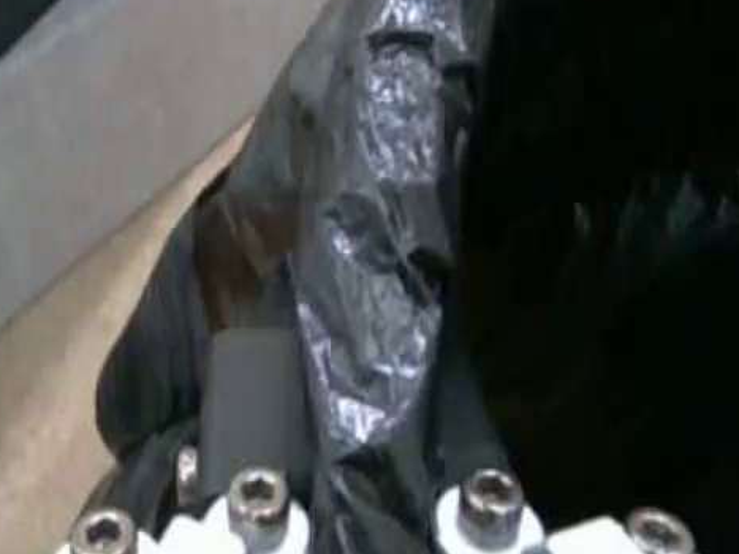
Query: What's the camera's distance to the black liner at (383, 222)?
Result: 0.116 meters
Query: the surface at (633, 553) vs the surface at (666, 250), which is further away
Result: the surface at (666, 250)
Query: Say the depth of the surface at (250, 485).
Result: 0.097 meters
Query: Which object, the surface at (374, 261) or the surface at (64, 361), has more distance to the camera?
Result: the surface at (64, 361)
